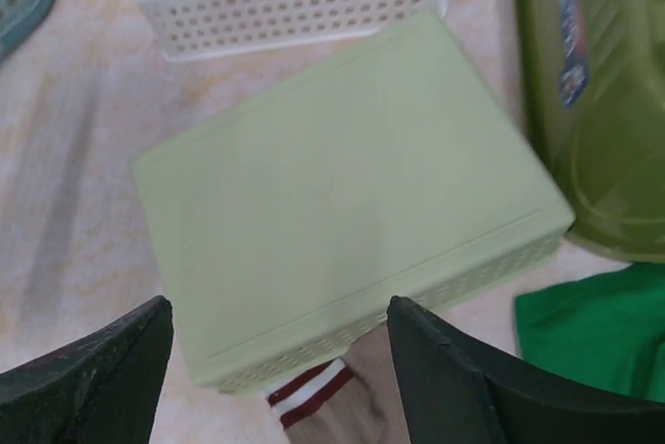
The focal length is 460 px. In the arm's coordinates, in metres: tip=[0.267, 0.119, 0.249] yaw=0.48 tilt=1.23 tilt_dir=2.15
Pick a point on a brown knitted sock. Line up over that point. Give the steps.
Brown knitted sock: at (341, 414)
Going straight down, the gripper lands at: (358, 363)
Gap right in the picture ≈ -0.014 m
Gap up in the picture ≈ -0.038 m
Picture right, in the arm's axes = (cos(yaw), sin(yaw)) = (cos(0.48), sin(0.48)) = (0.887, 0.462)
Picture up, in the arm's axes = (-sin(yaw), cos(yaw)) = (-0.462, 0.887)
Move = gap right × picture right + gap up × picture up = -0.014 × (0.887, 0.462) + (-0.038) × (-0.462, 0.887) = (0.005, -0.040) m
New position = tip + move = (0.267, 0.119) + (0.005, -0.040) = (0.272, 0.079) m
Distance to move = √(0.005² + (-0.040)²) = 0.040 m
Lined up before the move (within 0.02 m)? 0.040 ≥ 0.02, so no
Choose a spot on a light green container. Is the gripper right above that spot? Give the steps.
Light green container: at (597, 83)
Going straight down, the gripper lands at: (358, 363)
Gap right in the picture ≈ 0.159 m
Gap up in the picture ≈ 0.146 m
Picture right, in the arm's axes = (cos(yaw), sin(yaw)) = (cos(0.48), sin(0.48)) = (0.887, 0.462)
Picture up, in the arm's axes = (-sin(yaw), cos(yaw)) = (-0.462, 0.887)
Move = gap right × picture right + gap up × picture up = 0.159 × (0.887, 0.462) + 0.146 × (-0.462, 0.887) = (0.074, 0.203) m
New position = tip + move = (0.267, 0.119) + (0.074, 0.203) = (0.341, 0.322) m
Distance to move = √(0.074² + 0.203²) = 0.216 m
Lined up (within 0.02 m)? 0.216 ≥ 0.02, so no
